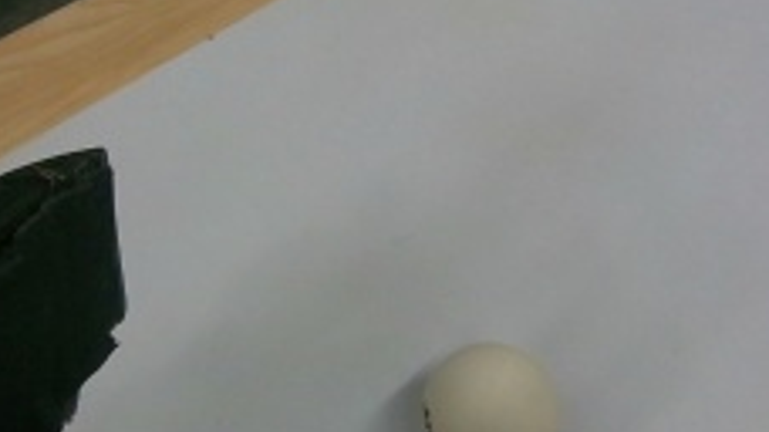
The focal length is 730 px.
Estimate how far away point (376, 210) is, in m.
0.282
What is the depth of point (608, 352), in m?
0.245
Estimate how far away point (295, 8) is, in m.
0.356
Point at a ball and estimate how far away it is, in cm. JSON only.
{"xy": [490, 413], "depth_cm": 19.9}
